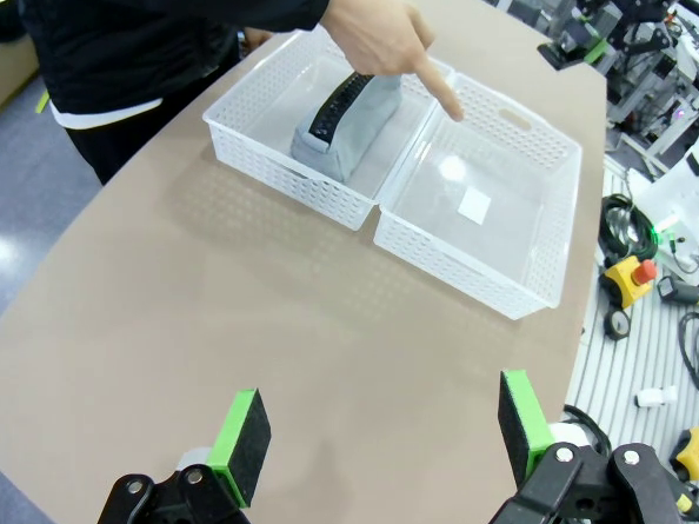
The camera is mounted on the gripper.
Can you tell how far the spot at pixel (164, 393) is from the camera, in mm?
Maybe 365 millimetres.
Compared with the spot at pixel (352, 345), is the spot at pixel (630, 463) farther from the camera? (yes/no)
no
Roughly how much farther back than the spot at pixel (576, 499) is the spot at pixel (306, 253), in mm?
The spot at pixel (306, 253) sits 380 millimetres further back.
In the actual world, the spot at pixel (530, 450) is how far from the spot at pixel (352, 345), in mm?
That's roughly 338 millimetres.
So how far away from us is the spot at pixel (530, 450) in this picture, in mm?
It's roughly 93 millimetres from the lens.
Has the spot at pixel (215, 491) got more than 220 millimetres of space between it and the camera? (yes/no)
no
